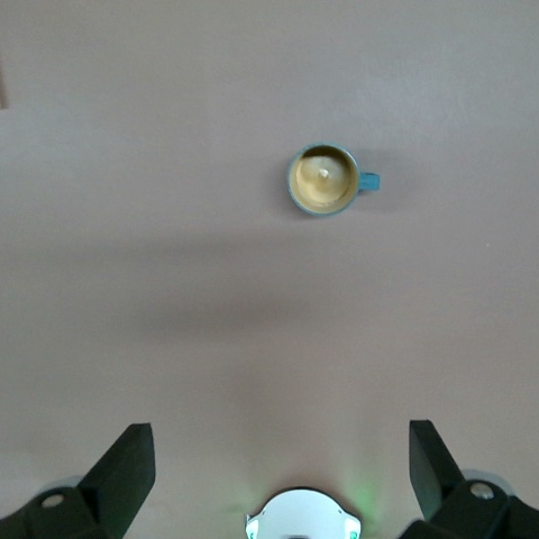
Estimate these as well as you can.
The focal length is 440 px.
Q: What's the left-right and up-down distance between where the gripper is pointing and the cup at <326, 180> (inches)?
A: right: 1.4 / up: 5.2
